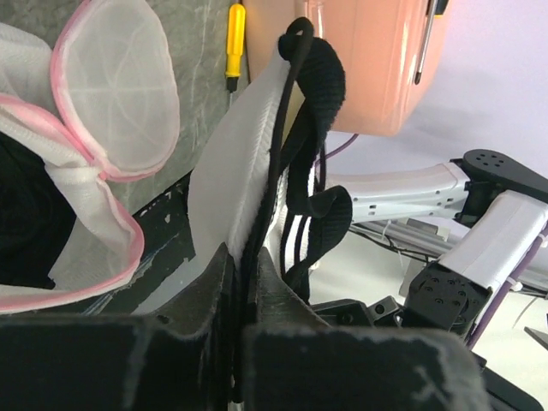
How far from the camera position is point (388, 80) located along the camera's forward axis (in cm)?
41.2

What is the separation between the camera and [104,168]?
0.277 m

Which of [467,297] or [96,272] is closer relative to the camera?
[96,272]

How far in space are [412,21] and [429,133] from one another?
1.020ft

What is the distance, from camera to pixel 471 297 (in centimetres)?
32.6

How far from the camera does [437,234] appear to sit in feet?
2.423

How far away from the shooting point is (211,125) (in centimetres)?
47.6

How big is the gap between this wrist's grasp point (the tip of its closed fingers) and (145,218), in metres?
0.307

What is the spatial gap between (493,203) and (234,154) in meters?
0.402

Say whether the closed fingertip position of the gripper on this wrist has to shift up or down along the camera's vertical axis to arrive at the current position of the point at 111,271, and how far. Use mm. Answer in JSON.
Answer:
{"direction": "down", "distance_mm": 29}

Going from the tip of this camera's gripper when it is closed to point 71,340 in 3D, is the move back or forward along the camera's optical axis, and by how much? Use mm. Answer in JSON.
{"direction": "back", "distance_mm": 117}

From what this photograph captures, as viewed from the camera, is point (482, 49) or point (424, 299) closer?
point (424, 299)

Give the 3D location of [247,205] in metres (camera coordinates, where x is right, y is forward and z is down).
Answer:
(-0.010, 0.133, 0.000)

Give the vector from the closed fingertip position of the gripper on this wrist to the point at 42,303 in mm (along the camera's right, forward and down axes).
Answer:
(-126, 63, 40)

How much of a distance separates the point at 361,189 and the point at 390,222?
0.327m

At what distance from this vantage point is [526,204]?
426 mm

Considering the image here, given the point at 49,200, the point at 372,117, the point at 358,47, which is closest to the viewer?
the point at 49,200

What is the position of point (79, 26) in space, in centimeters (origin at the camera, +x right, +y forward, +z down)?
(-13.8, 25.7, -12.7)

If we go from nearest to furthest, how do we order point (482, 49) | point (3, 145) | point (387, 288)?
1. point (3, 145)
2. point (482, 49)
3. point (387, 288)

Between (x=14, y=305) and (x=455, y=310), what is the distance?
32.0 cm

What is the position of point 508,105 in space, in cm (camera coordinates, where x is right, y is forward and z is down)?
(35.1, 56.2, -15.0)

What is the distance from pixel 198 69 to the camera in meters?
0.425

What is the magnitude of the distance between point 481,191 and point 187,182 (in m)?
0.371

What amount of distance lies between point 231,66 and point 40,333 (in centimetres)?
46.7

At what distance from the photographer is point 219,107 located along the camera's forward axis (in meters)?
0.481

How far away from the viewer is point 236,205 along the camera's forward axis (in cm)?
13.4

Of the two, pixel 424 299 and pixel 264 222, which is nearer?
pixel 264 222
